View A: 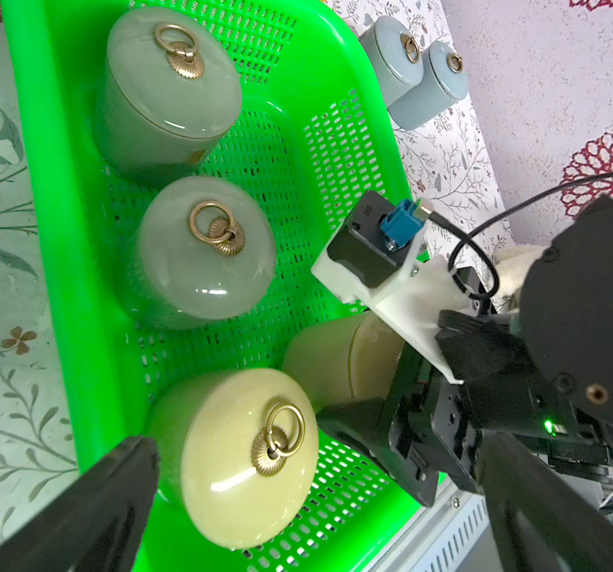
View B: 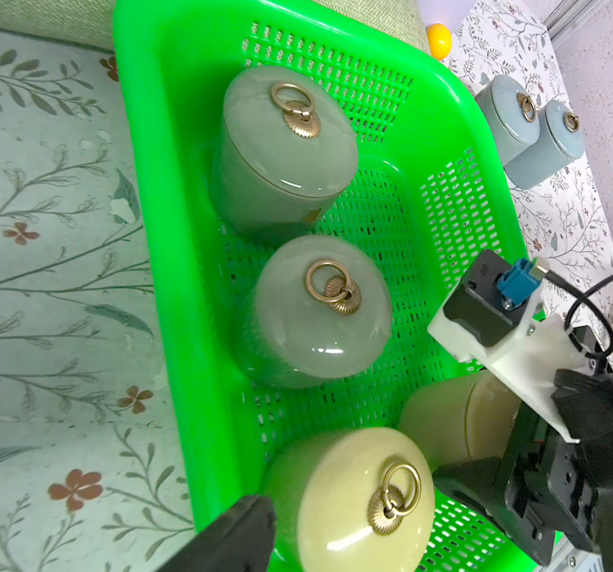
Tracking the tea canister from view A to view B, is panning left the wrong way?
yes
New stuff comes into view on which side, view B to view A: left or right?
right
